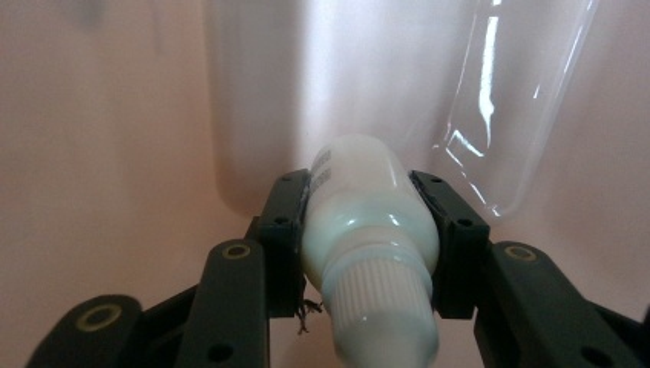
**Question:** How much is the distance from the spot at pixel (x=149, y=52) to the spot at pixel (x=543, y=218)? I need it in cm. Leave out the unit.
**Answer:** 18.4

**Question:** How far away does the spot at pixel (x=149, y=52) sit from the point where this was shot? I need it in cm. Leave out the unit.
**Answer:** 12.6

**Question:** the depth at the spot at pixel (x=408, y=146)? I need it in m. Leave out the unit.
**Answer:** 0.143

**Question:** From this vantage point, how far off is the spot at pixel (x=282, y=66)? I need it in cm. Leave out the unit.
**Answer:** 12.9

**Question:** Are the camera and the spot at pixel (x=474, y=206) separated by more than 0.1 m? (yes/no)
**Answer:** yes

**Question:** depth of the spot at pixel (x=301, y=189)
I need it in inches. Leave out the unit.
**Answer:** 3.7

